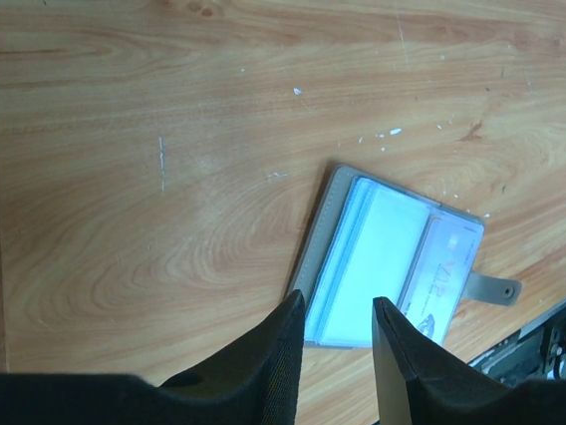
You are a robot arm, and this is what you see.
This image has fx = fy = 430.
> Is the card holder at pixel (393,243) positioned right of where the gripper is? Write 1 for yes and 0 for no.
1
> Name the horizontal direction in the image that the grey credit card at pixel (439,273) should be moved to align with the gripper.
left
